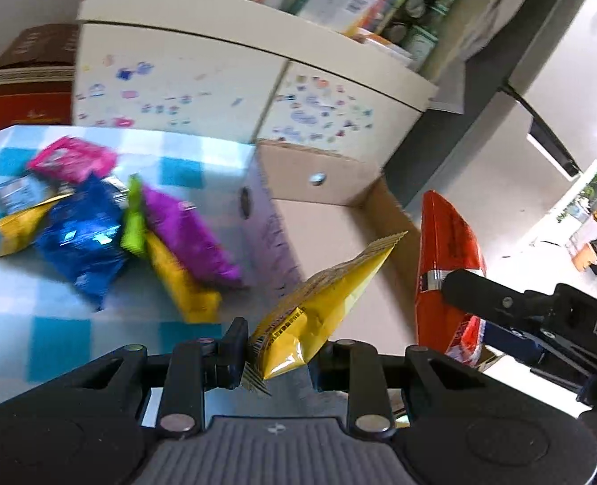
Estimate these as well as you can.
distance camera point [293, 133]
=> The camera is 19.1 inches from point [293, 133].
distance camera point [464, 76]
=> The camera is 20.2 inches from point [464, 76].
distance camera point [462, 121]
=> The camera is 20.9 inches from point [462, 121].
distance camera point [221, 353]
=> The camera is 3.9 inches from point [221, 353].
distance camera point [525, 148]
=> The camera is 20.0 inches from point [525, 148].
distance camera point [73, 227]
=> The camera is 8.1 inches from point [73, 227].
